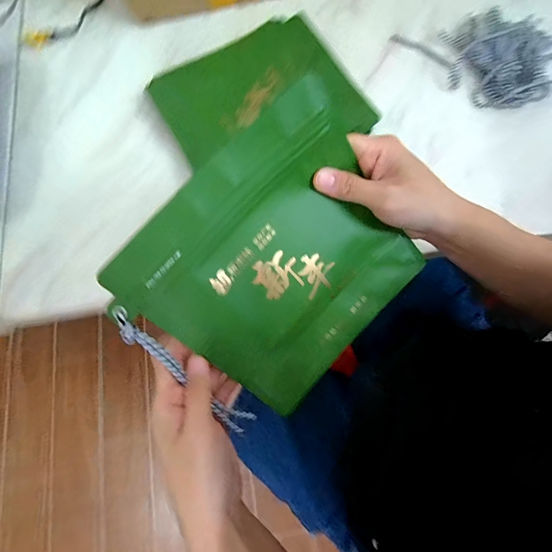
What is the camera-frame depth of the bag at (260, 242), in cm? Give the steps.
Opposite edges: (326, 86), (131, 317)
Physical span parallel to the image plane ≈ 24.4 cm
Span in the image = √((326 − 131)² + (317 − 86)²) = 302 px
Focal length ≈ 310 px
Distance = focal length × physical span ÷ span in the image = 310 × 24.4 ÷ 302 = 25.0 cm
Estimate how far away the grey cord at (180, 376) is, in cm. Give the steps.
Opposite edges: (112, 308), (249, 420)
Physical span parallel to the image plane ≈ 13.5 cm
Span in the image = √((249 − 112)² + (420 − 308)²) = 177 px
Distance = focal length × physical span ÷ span in the image = 310 × 13.5 ÷ 177 = 23.6 cm
